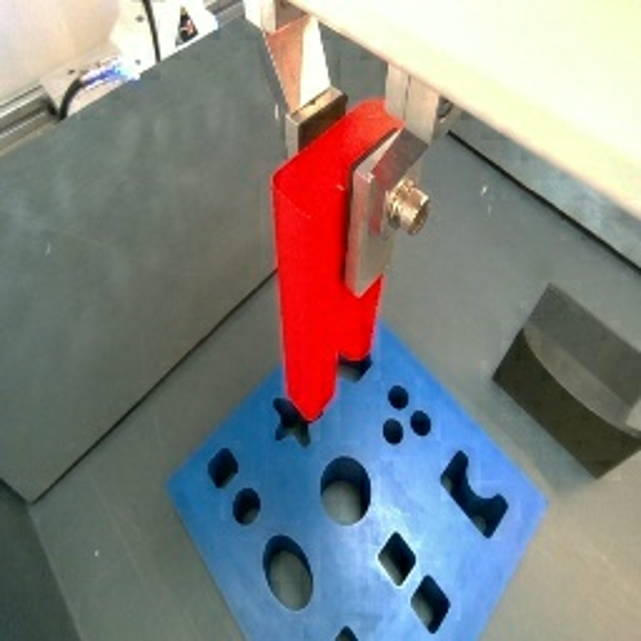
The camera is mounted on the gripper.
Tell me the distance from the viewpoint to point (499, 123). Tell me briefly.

The distance from the camera to point (499, 123) is 7.1 cm.

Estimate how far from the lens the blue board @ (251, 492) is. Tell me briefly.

From the viewpoint of this photo, the blue board @ (251, 492) is 33.2 cm away.

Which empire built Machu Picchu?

The Inca Empire built Machu Picchu.

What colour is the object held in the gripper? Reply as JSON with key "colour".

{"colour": "red"}

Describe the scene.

A gripper with metal fingers holds a long block above a flat plate with holes of various shapes. The plate lies on a grey surface with a grey panel on the left, and a dark block with a curved cut-out sits on the right.

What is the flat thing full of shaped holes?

A blue shape-sorting board

